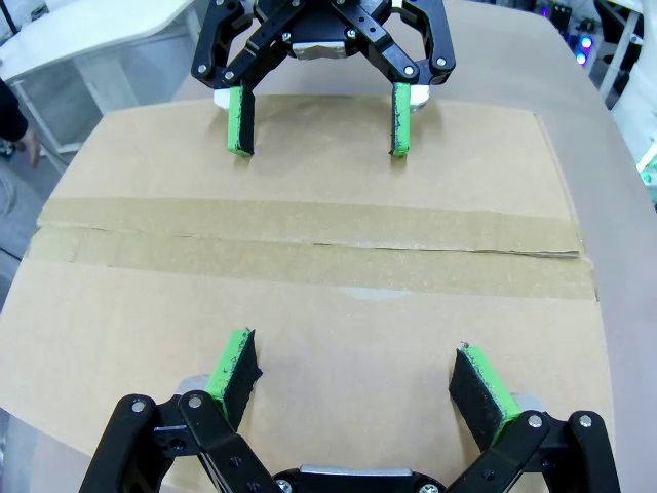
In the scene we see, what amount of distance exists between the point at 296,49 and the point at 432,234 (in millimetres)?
128

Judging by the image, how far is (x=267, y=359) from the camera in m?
0.149

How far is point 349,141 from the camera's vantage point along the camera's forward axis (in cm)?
21.3

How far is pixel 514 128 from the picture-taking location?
0.692 feet

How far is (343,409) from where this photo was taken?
136mm

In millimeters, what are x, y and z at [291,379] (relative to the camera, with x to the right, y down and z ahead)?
(-15, 51, 144)

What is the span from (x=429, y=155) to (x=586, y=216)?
213 millimetres

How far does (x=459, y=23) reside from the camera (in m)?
0.495

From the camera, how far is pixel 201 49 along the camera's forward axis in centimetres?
18.6

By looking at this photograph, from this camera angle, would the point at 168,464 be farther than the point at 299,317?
No

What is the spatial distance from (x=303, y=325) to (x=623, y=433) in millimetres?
264

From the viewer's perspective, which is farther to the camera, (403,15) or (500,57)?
(500,57)

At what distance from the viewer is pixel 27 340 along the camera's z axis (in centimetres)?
16.4

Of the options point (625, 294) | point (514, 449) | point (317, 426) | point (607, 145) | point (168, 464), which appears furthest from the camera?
point (607, 145)

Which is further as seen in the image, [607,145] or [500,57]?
[500,57]

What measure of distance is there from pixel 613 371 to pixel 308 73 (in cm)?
46.1

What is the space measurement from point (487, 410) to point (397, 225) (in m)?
0.098

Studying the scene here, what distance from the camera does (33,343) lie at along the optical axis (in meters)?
0.163

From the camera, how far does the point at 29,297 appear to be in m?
0.178

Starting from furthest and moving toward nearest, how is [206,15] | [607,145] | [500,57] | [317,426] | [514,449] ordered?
[500,57] > [607,145] > [206,15] > [317,426] > [514,449]

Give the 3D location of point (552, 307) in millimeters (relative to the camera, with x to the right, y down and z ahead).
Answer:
(102, 25, 148)

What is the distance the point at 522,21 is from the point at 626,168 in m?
0.365

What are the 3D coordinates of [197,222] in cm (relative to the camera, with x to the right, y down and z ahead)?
(-7.0, -1.6, 19.0)
